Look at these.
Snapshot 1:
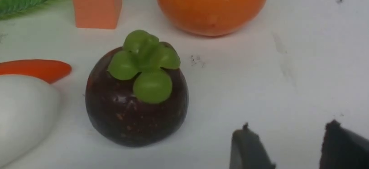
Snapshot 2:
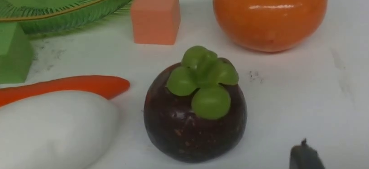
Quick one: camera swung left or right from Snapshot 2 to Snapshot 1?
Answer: right
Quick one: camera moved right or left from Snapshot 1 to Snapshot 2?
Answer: left
